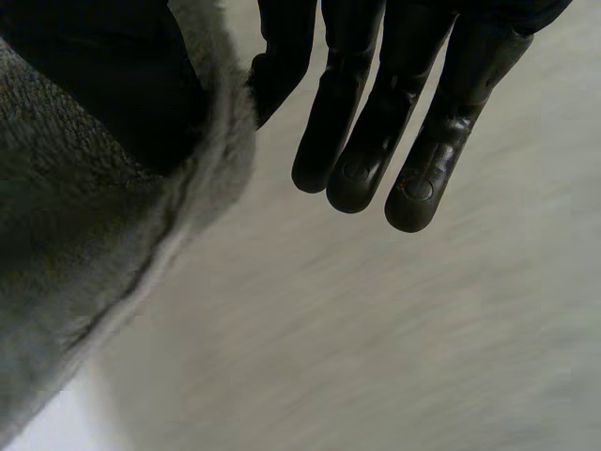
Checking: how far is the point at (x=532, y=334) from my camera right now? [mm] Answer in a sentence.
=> The camera's distance to the point at (x=532, y=334) comes out to 574 mm.
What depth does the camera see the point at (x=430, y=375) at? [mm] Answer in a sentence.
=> In this image, the depth of the point at (x=430, y=375) is roughly 561 mm.
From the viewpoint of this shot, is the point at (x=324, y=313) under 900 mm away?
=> Yep
